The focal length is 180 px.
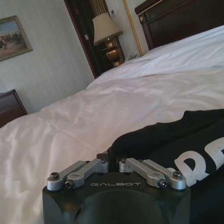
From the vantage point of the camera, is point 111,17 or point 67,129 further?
point 111,17

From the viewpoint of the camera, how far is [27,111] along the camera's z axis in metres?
3.15

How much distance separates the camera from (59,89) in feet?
11.25

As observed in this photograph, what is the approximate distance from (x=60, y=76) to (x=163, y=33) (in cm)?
207.8

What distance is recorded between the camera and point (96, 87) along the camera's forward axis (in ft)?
4.20

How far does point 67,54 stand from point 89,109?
9.765ft

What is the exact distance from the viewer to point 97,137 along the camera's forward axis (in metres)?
0.48

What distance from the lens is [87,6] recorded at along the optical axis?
312.8 centimetres

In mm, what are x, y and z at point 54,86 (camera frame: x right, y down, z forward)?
(-1086, -475, 3367)

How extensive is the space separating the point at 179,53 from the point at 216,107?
1.724 ft

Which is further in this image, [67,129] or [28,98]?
[28,98]

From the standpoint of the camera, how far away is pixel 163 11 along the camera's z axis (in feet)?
6.29

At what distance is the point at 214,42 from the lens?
0.78m

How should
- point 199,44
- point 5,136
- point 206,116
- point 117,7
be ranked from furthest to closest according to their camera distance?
point 117,7 → point 5,136 → point 199,44 → point 206,116

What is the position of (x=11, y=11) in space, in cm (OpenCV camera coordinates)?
(-165.3, -167.0, 292.4)

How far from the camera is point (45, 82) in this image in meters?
3.29

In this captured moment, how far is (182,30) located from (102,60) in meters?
1.95
